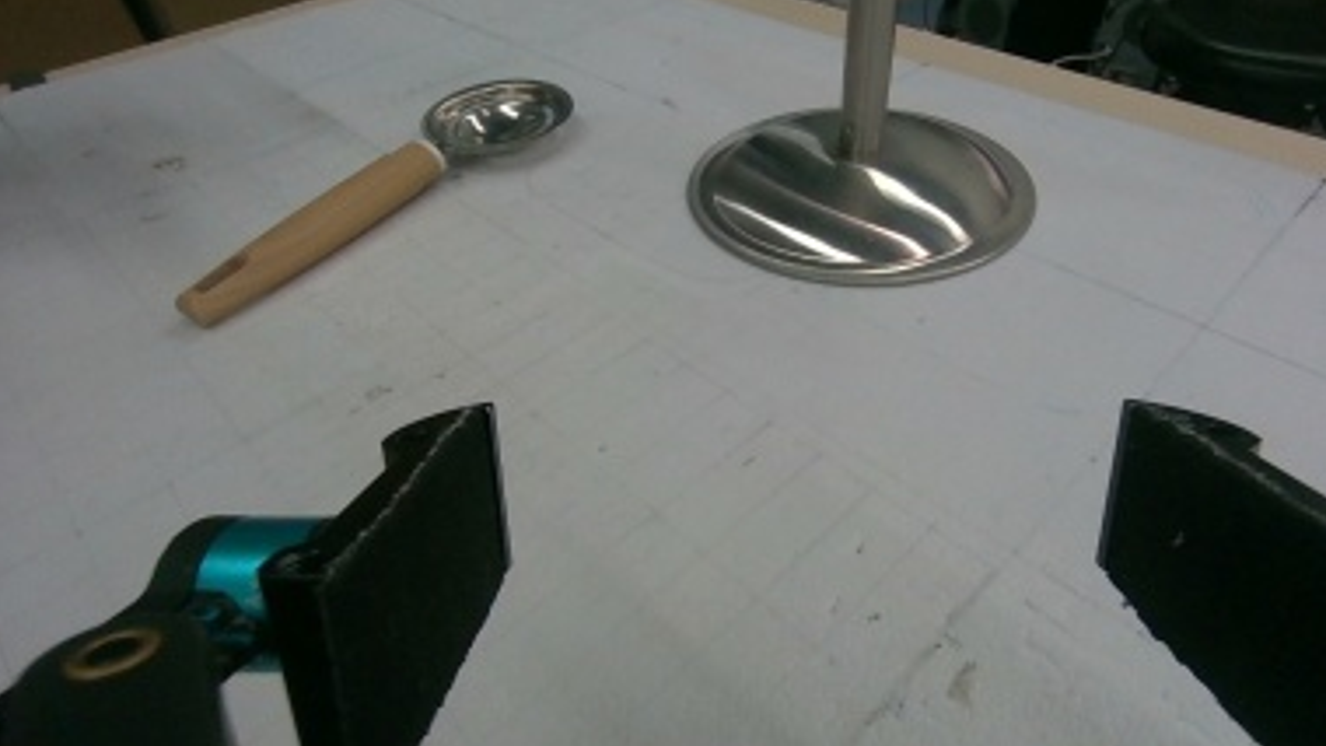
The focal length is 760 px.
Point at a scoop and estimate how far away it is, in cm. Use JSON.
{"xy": [498, 113], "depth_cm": 37.9}
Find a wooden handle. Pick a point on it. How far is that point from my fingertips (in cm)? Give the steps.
Where the fingertips would meet: pixel (783, 457), depth ~ 11.2 cm
Wooden handle: pixel (330, 222), depth ~ 30.5 cm
Ahead = object depth - fingertip depth = 30.5 - 11.2 = 19.3 cm
Right of the fingertips ~ -16.7 cm
Down from the fingertips ~ -8.3 cm
Distance = sqrt(ahead**2 + right**2 + down**2) = sqrt(19.3**2 + (-16.7)**2 + (-8.3)**2) = 26.8 cm
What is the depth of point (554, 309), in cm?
27.9
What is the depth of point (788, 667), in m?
0.178
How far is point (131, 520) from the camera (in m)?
0.218
